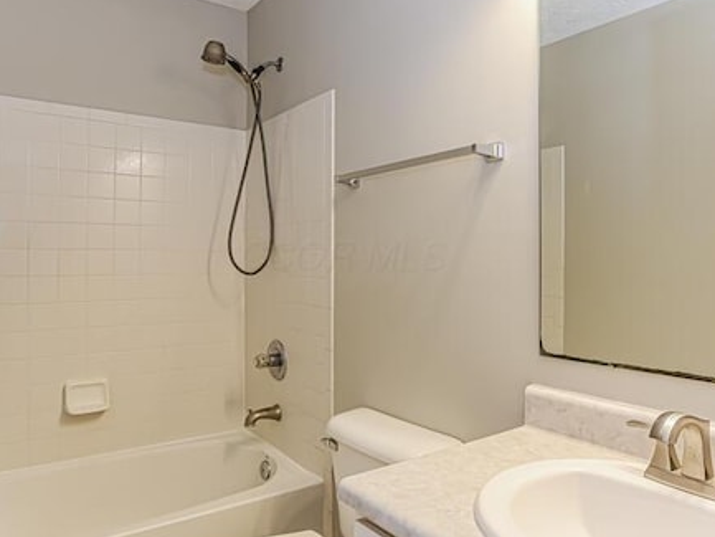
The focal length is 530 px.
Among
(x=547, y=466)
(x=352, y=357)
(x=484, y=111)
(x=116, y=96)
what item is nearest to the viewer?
(x=547, y=466)

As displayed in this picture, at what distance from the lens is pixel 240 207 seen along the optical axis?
8.08 ft

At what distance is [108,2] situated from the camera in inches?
83.1

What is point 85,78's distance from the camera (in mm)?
2077

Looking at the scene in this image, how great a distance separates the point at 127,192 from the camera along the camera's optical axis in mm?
2179

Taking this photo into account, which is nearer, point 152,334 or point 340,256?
point 340,256

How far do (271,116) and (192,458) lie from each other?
1.50 meters

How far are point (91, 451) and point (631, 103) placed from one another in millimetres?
2191

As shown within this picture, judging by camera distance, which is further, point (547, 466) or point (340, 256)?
point (340, 256)

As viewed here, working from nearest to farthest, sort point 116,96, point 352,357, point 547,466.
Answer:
point 547,466 < point 352,357 < point 116,96

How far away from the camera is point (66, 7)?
2.03m

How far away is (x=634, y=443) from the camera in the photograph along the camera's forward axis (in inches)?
40.7

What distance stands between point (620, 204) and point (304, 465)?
1476 mm

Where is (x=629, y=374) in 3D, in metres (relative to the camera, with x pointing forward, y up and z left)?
(1.08, -0.21, -0.54)

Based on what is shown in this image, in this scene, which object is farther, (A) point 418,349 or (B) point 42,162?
(B) point 42,162

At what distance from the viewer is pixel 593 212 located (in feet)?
3.75

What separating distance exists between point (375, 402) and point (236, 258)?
3.56 feet

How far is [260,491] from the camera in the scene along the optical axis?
184cm

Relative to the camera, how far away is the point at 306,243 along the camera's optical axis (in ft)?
6.64

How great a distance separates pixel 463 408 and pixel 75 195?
1.67 metres

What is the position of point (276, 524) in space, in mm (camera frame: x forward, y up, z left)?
(1819, -864, 276)

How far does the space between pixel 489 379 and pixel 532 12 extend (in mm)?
874

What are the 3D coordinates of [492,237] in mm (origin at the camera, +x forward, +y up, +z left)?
(1319, 78, -331)
